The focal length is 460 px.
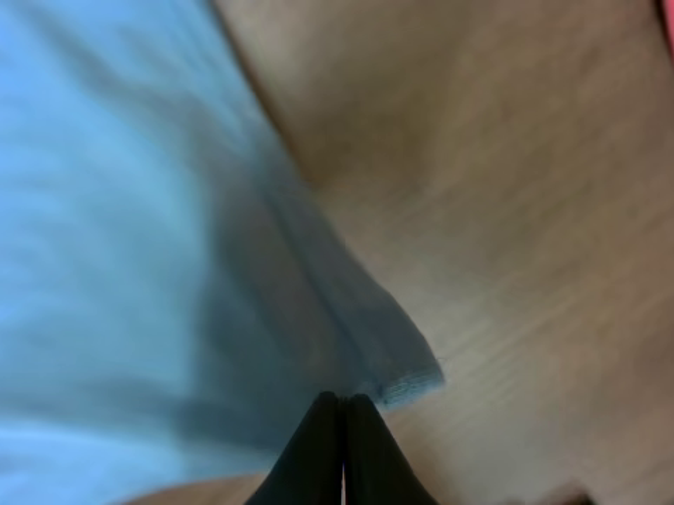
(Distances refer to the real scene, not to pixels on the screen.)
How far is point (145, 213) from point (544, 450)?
33.6 cm

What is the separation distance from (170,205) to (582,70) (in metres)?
0.235

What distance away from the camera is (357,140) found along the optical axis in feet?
0.829

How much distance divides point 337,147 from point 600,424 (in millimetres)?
295

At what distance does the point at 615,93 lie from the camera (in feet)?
0.838

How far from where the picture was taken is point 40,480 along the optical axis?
0.272 m

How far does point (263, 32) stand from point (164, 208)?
0.102 metres

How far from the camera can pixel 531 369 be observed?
32.2 centimetres

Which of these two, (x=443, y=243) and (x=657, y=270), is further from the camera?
(x=657, y=270)

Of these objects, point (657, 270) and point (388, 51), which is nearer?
point (388, 51)

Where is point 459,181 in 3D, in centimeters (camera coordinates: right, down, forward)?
(7.2, -4.2, 26.7)

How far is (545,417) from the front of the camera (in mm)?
340

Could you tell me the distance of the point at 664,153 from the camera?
0.890ft

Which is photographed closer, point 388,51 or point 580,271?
point 388,51

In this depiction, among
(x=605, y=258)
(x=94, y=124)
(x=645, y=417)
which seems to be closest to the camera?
(x=94, y=124)

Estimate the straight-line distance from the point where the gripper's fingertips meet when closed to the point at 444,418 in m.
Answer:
0.264

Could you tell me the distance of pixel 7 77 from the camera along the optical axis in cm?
21.0

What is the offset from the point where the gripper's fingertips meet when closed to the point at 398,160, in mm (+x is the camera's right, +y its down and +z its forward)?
(34, -87, 164)

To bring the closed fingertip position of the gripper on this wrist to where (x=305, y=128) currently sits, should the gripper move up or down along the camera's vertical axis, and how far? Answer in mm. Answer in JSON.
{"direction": "up", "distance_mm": 102}

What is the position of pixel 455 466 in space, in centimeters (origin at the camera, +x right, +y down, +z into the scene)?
(9.2, 16.6, 35.1)

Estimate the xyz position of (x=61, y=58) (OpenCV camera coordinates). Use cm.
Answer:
(-12.8, -9.0, 21.0)

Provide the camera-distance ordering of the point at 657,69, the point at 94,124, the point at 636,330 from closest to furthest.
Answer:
the point at 94,124 < the point at 657,69 < the point at 636,330

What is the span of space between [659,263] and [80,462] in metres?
0.387

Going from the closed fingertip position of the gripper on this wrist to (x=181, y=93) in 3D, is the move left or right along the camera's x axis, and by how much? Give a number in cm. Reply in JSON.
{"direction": "left", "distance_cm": 7.7}

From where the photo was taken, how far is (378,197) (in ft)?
0.872

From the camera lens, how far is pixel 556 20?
0.239 m

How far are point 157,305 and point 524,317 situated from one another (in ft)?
0.761
